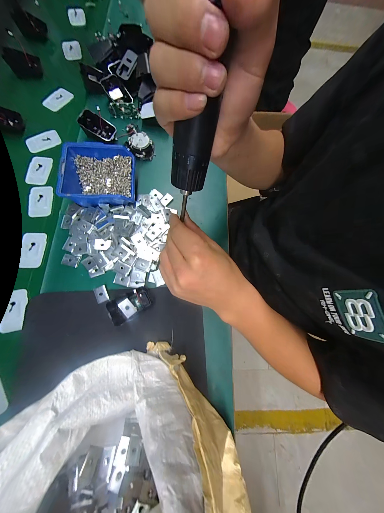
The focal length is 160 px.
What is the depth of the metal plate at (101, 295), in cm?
29.5
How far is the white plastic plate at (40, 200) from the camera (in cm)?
34.1
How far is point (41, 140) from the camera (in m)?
0.37
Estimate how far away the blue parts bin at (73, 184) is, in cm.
32.0
